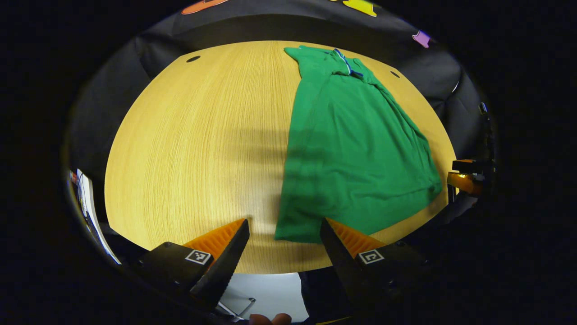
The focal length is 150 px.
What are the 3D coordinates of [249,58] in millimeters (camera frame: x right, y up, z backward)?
(-105, 329, -280)

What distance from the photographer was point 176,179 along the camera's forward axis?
15.1cm

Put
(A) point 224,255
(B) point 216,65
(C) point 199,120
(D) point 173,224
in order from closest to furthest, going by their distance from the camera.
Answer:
(A) point 224,255 → (D) point 173,224 → (C) point 199,120 → (B) point 216,65

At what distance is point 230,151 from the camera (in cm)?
17.5

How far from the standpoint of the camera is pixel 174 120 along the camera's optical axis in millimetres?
180

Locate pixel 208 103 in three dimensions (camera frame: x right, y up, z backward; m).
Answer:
(-0.135, 0.118, -0.199)

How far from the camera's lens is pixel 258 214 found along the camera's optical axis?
156 mm

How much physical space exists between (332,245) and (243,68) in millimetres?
393

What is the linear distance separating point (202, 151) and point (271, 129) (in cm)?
10.1

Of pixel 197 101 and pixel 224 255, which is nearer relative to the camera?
pixel 224 255

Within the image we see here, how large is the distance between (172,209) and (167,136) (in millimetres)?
131

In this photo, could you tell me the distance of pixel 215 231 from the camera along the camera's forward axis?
107mm

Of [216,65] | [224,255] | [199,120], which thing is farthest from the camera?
[216,65]

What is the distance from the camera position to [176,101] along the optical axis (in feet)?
0.645

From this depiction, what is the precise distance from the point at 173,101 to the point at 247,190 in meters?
0.262

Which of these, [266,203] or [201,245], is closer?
[201,245]

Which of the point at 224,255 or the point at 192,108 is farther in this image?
the point at 192,108

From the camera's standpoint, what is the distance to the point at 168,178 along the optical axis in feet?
0.489

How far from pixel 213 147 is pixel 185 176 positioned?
59mm

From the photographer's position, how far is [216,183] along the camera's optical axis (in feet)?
0.523

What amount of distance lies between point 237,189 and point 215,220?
0.175 ft

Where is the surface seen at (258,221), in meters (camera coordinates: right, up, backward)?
(-0.034, -0.076, -0.154)

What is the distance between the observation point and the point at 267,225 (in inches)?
6.06
